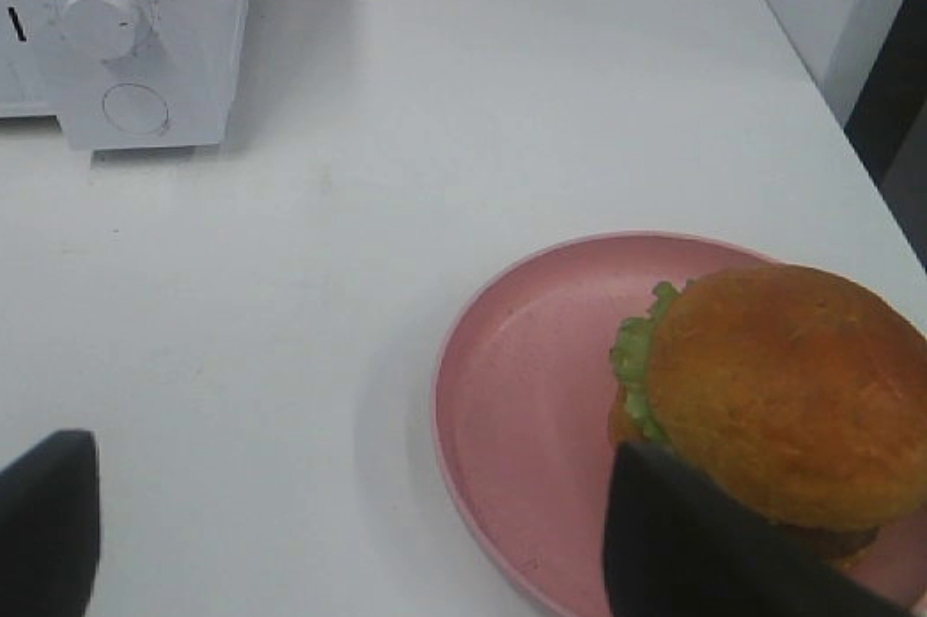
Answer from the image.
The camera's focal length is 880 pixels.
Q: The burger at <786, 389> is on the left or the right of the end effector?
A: right
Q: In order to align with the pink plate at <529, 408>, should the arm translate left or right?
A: right
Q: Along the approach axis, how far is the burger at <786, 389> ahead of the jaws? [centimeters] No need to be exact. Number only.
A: 16
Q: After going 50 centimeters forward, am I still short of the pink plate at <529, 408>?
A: nope
